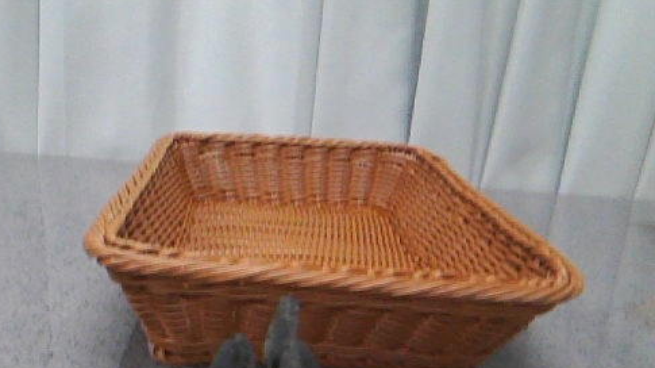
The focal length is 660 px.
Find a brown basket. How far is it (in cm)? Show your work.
Pixel: (411, 273)
Opposite edges: (85, 245), (564, 259)
Span in pixels = √((564 − 85)² + (259 − 245)²) = 479 px
Real span ≈ 23.8 cm
Depth = focal length × real span / span in pixels = 660 × 23.8 / 479 = 32.8 cm
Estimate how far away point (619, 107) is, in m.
0.775
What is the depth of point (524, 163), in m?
0.801
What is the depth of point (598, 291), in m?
0.494
